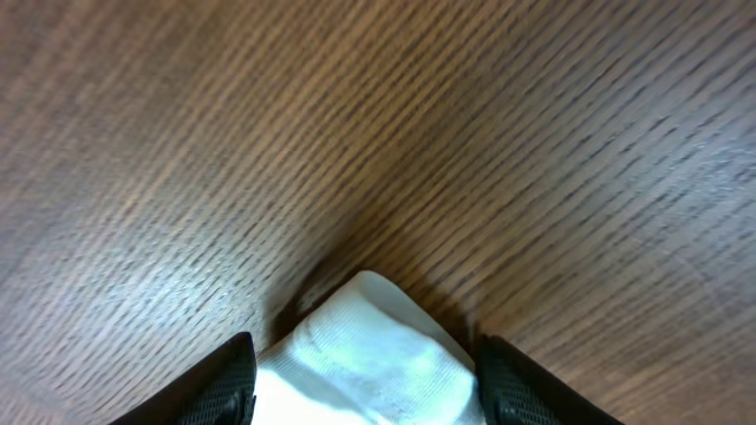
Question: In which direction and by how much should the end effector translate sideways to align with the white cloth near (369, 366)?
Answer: 0.1 cm to the left

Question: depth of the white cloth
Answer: approx. 9.3 cm

